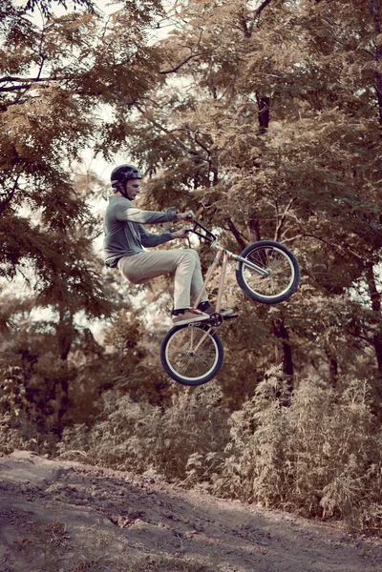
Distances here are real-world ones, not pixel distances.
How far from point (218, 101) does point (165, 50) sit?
233cm

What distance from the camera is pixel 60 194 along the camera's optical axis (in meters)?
9.22

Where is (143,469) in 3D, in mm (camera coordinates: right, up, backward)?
(-797, -3099, -11508)

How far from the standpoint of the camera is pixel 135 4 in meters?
9.39

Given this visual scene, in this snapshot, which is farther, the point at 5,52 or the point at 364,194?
the point at 364,194

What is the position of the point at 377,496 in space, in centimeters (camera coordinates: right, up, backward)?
(285, -321, -1041)

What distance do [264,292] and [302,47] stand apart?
16.3 feet

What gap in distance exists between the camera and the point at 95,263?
56.1 feet

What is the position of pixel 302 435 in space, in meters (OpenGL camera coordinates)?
(1.78, -2.39, -10.91)

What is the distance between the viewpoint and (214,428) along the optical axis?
40.7 feet

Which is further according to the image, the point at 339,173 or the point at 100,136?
the point at 339,173

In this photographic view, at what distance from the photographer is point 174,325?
248 inches

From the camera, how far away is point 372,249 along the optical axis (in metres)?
13.3

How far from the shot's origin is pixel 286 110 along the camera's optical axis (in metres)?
13.9

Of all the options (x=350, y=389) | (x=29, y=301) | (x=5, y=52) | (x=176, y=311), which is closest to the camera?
(x=176, y=311)

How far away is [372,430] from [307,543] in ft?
12.2

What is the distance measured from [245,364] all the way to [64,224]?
752cm

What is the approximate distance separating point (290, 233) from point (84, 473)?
22.7 ft

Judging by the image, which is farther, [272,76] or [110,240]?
[272,76]

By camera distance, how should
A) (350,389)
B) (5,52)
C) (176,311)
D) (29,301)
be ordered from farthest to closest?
(29,301) → (350,389) → (5,52) → (176,311)

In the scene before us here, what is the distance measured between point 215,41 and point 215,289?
458 cm

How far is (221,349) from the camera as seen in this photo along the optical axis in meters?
6.30

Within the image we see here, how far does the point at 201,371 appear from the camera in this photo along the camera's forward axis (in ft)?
21.4
